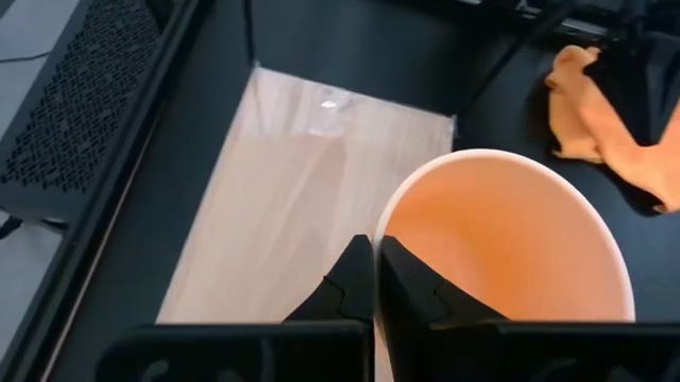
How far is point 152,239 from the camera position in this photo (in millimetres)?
273

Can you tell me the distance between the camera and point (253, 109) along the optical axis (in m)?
0.286

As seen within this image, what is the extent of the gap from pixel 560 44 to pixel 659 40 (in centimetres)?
19.3

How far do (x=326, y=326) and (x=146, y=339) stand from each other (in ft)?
0.061

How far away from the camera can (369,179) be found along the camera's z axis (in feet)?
0.911

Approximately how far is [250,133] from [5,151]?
58.7 cm

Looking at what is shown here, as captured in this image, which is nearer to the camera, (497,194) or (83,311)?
(497,194)

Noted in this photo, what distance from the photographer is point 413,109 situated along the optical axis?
12.08 inches

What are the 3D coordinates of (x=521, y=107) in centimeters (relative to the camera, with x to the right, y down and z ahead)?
(19.9, -9.7, 38.0)

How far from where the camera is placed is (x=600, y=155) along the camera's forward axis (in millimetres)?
363

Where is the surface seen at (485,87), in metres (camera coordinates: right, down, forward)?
(0.159, -0.120, 0.382)

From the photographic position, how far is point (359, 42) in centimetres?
37.3

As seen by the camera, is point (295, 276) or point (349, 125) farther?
point (349, 125)

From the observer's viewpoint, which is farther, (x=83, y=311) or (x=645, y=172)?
(x=645, y=172)

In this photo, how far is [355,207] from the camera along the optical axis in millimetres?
268

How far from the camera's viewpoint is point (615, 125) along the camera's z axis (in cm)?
35.7

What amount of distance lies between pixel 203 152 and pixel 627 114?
1.159ft

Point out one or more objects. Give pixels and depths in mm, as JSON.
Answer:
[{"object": "orange mug", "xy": [510, 240], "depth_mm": 142}]
